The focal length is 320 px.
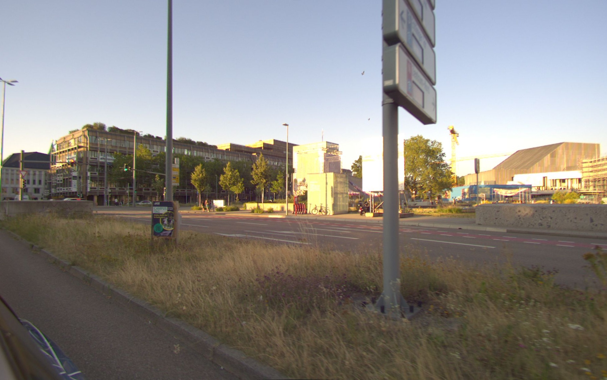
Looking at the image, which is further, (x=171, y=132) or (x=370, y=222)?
(x=370, y=222)

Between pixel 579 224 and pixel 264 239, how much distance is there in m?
18.0

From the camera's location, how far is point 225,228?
52.5ft

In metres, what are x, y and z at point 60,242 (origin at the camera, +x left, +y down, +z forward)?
(6.46, 1.40, 8.56)

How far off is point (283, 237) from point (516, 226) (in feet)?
52.4

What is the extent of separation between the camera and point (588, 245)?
1121 cm

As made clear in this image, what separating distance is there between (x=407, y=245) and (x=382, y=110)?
24.2 feet

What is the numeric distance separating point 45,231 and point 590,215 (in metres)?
25.0

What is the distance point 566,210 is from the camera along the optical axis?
58.7 ft

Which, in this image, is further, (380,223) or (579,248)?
(380,223)

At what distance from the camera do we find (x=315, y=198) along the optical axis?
1298 inches

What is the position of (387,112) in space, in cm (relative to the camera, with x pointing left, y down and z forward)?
(-106, -90, 380)

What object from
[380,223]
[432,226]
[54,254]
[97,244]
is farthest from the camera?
[380,223]

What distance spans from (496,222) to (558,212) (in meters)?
3.14

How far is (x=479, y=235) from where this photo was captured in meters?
14.6

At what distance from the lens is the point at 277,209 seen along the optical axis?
4119 cm

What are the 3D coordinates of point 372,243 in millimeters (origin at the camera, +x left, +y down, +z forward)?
(-2442, 1762, 10498)

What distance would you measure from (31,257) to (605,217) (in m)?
24.6

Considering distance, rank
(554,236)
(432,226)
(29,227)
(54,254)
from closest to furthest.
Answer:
(54,254) < (29,227) < (554,236) < (432,226)

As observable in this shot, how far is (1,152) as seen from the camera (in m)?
35.0

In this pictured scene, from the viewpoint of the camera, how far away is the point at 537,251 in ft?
30.6

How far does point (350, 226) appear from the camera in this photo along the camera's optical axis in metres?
19.4

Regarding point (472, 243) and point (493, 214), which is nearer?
point (472, 243)
